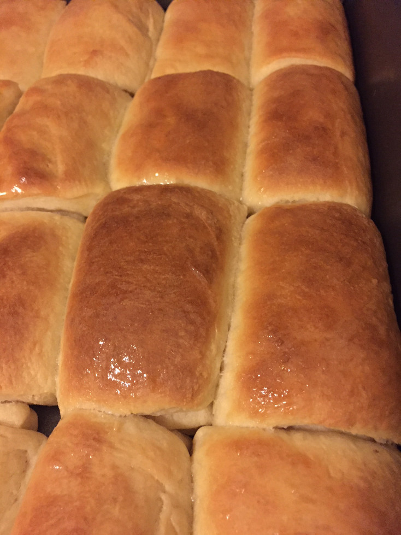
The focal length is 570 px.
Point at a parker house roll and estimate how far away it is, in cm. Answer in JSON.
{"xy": [151, 301], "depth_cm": 17.6}
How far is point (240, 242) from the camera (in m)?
0.201
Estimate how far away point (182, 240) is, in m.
0.187
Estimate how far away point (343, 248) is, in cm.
18.6
